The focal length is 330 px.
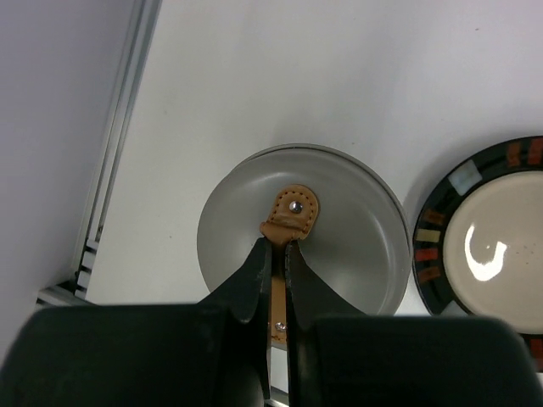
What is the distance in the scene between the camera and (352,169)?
0.474 feet

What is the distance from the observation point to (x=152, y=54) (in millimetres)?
401

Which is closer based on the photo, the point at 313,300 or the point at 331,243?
the point at 313,300

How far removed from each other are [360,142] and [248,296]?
0.302m

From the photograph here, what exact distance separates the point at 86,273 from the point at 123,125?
0.210 meters

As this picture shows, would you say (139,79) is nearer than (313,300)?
No

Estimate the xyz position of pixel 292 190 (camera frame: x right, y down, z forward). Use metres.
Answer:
(0.007, -0.006, 0.146)

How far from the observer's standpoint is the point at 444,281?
330 mm

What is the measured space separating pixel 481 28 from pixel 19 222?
1.826 feet

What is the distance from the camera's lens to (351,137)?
357mm

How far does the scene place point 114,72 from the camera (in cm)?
44.0

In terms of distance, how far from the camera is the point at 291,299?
0.081 metres

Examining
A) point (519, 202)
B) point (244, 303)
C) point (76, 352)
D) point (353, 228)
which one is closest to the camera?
point (76, 352)

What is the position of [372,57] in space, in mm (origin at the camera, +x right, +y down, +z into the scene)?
(101, -155, 347)

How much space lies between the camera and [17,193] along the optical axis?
15.16 inches

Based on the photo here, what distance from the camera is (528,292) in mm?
321

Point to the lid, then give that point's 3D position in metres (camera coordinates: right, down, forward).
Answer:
[355, 229], at (0.035, 0.011, 0.146)

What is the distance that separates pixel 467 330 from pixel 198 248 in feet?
0.470
